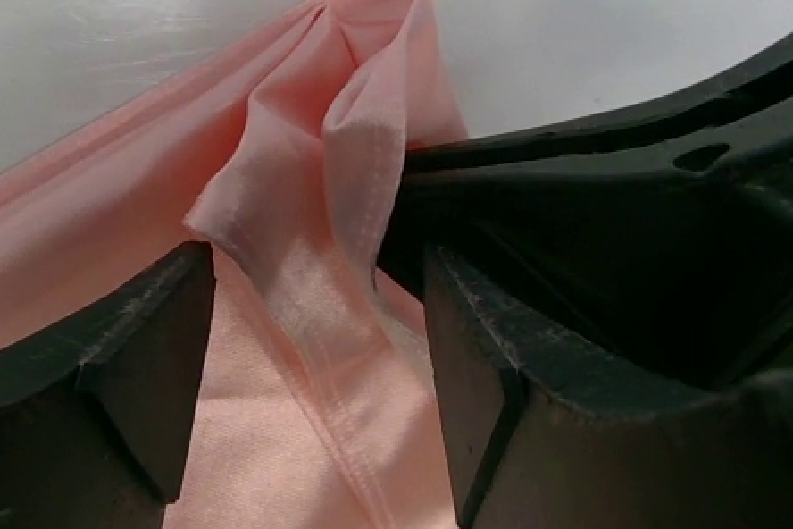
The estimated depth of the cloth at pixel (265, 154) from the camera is 6.2 in.
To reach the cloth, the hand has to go left.
